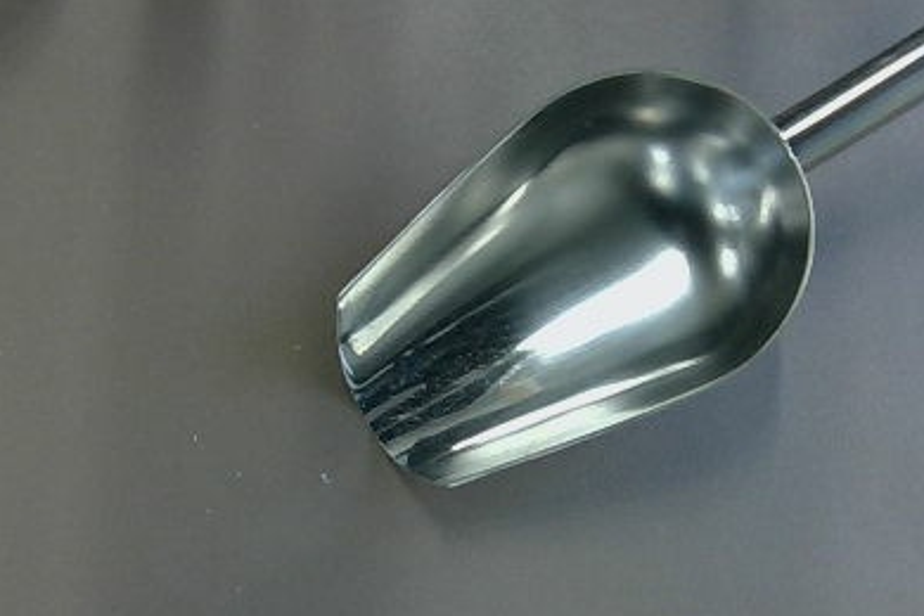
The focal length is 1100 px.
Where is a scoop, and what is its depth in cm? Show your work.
Position in the image: (588, 285)
Endpoints: (664, 74), (786, 317)
Apparent size = √((786 − 664)² + (317 − 74)²) = 272 px
Actual size ≈ 7.8 cm
Distance from the camera = focal length × actual size / apparent size = 1100 × 7.8 / 272 = 31.5 cm
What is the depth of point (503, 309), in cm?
33.1
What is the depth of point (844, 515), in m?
0.336
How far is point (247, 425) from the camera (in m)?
0.351
